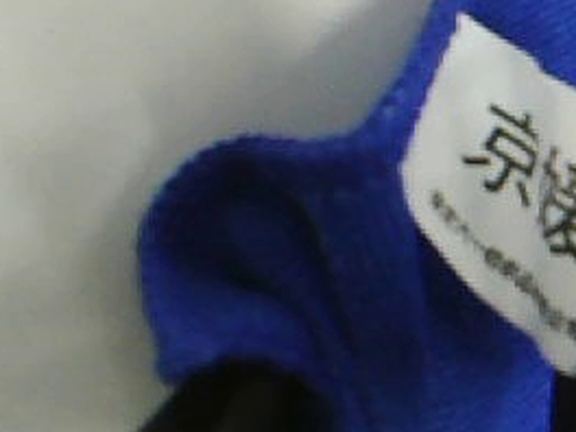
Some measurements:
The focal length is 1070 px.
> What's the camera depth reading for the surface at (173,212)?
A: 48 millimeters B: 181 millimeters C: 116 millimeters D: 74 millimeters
C
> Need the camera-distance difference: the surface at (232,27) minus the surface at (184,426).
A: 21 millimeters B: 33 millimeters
A
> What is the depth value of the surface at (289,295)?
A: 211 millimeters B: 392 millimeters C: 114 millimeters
C
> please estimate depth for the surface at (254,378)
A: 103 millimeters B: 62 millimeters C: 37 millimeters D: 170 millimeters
A
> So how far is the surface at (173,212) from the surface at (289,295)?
15 millimeters.
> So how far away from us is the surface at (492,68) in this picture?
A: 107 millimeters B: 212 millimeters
A
